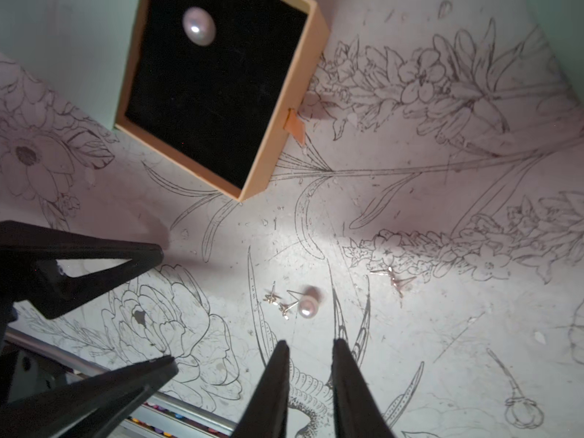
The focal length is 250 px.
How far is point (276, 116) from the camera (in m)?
0.111
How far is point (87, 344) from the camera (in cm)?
24.1
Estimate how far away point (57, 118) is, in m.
0.184
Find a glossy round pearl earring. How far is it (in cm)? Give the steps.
Position in the image: (198, 22)
Edges: (186, 34), (212, 18)
Apparent span = sqrt((212 - 186)**2 + (34 - 18)**2) = 31 px
Actual span ~ 1.4 cm
Depth = focal length * actual span / apparent span = 250 * 1.4 / 31 = 11.3 cm
